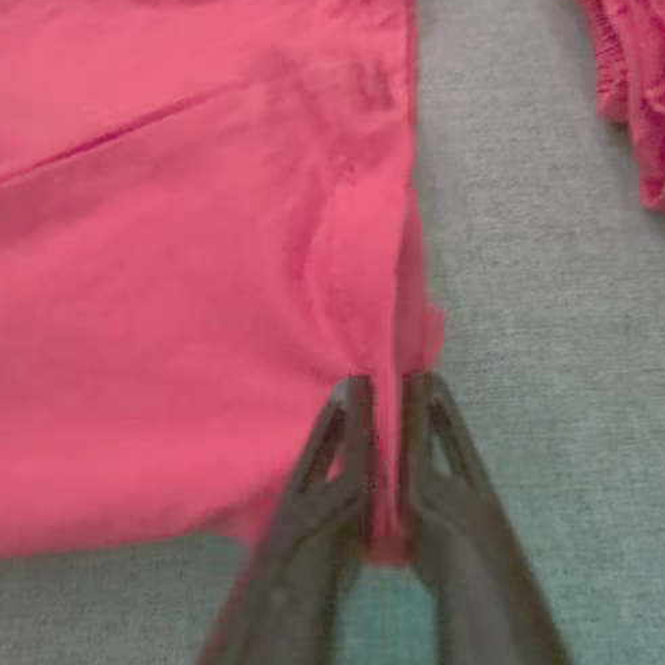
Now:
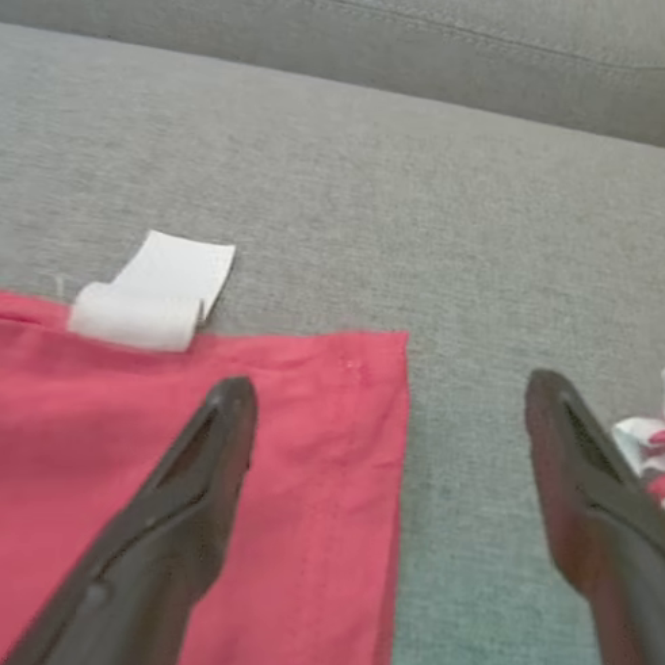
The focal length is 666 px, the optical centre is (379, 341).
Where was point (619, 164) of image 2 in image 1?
out of view
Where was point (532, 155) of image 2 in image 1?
out of view
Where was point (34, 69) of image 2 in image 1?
out of view
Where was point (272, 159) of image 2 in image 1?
out of view
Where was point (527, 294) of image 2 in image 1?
out of view
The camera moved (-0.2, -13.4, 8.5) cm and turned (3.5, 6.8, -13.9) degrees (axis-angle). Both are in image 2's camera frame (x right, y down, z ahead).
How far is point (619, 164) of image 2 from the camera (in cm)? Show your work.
Same point in image 1: out of view, so can't triangulate
Estimated depth ≈ 27.9 cm
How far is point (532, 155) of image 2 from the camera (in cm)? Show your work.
Same point in image 1: out of view, so can't triangulate
Estimated depth ≈ 26.9 cm
